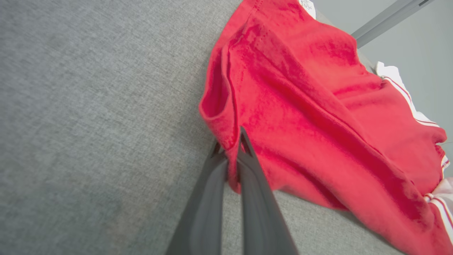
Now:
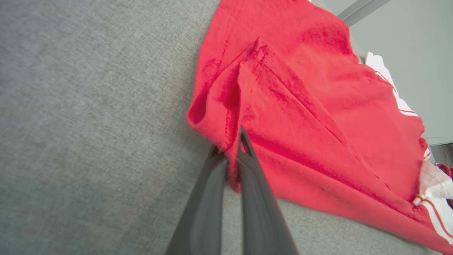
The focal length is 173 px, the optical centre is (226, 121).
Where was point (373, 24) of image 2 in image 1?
[388, 41]
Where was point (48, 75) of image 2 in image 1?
[62, 189]
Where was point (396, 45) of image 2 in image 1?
[414, 61]
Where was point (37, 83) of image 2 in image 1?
[51, 200]
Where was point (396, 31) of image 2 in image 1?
[413, 47]
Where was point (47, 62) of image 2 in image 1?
[60, 174]
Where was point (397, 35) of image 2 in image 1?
[415, 51]
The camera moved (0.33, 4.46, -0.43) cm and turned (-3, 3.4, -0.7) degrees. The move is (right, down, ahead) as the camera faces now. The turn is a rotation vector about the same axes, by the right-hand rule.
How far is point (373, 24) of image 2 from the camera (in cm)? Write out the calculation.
In image 1: (388, 41)
Lens distortion: too large to triangulate
Depth ≈ 56.6 cm
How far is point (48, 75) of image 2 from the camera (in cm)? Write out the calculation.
In image 1: (62, 189)
Lens distortion: too large to triangulate
Depth ≈ 7.2 cm
